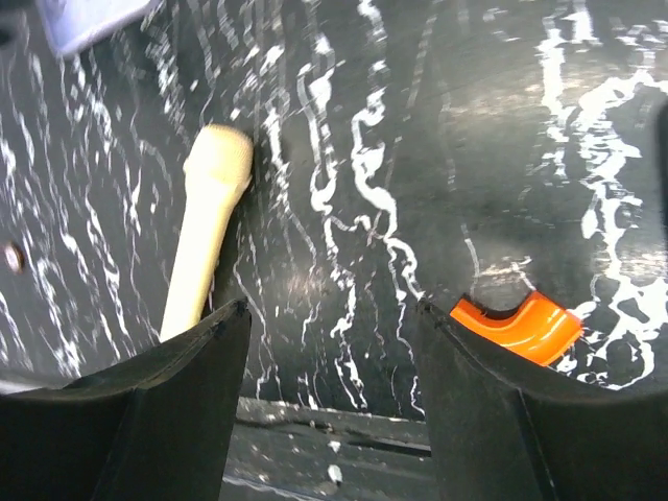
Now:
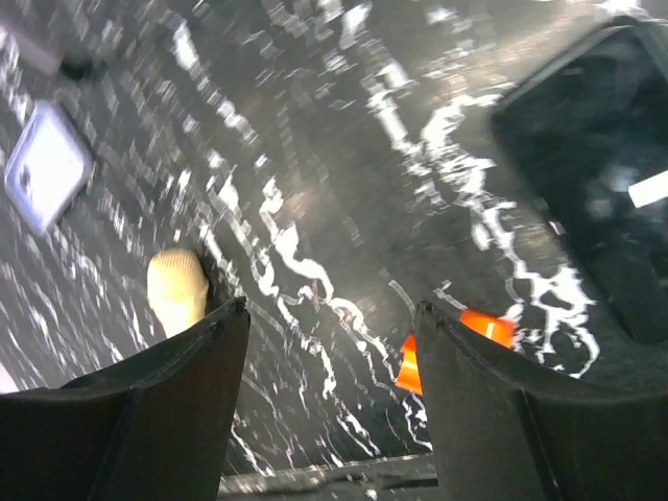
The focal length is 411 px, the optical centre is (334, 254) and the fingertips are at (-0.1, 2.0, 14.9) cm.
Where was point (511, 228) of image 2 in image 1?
[624, 225]
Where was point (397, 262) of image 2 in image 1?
[483, 221]
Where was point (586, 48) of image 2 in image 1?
out of view
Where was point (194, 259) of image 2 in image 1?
[249, 144]
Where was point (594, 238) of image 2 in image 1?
out of view
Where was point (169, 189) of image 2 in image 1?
[249, 60]
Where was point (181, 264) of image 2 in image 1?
[236, 143]
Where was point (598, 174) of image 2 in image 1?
out of view
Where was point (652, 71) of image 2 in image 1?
out of view
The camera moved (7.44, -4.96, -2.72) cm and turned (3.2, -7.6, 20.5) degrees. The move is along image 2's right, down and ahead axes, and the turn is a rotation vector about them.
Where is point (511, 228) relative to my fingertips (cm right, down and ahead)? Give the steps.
In image 1: (624, 225)
Lens distortion: small
With the camera's turn undone = (624, 225) rotated by (-3.2, 7.6, -20.5) degrees = (681, 126)
Disparity in x = 681 - 511 = 170 px
Pixels from centre = 681 - 334 = 347 px
Depth = (focal length * move right - pixels from centre * move ahead) / disparity = (411 * 7.44 - 347 * (-2.72)) / 170 = (3057.84 - (-943.84)) / 170 = 4001.68 / 170 = 23.5 cm
Right of the camera = (x - centre x) * depth / focal length = (511 - 334) * 23.5 / 411 = 10.1 cm
Down from the camera = (y - centre y) * depth / focal length = (228 - 254) * 23.5 / 411 = -1.5 cm
From the fingertips = (right, down, depth) - fingertips = (10.1, -1.5, 23.5) - (-0.1, 2.0, 14.9) = (10.2, -3.5, 8.6) cm
Is that point where the fingertips would close? no
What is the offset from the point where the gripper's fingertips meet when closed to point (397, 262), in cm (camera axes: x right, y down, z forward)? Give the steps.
In image 1: (483, 221)
Lens distortion: small
With the camera's turn undone = (483, 221) rotated by (-3.2, 7.6, -20.5) degrees = (527, 180)
Disparity in x = 527 - 397 = 130 px
Pixels from centre = 527 - 334 = 193 px
Depth = (focal length * move right - pixels from centre * move ahead) / disparity = (411 * 7.44 - 193 * (-2.72)) / 130 = (3057.84 - (-524.96)) / 130 = 3582.8 / 130 = 27.6 cm
Right of the camera = (x - centre x) * depth / focal length = (397 - 334) * 27.6 / 411 = 4.2 cm
Down from the camera = (y - centre y) * depth / focal length = (262 - 254) * 27.6 / 411 = 0.5 cm
From the fingertips = (right, down, depth) - fingertips = (4.2, 0.5, 27.6) - (-0.1, 2.0, 14.9) = (4.3, -1.5, 12.7) cm
Is that point where the fingertips would close? no
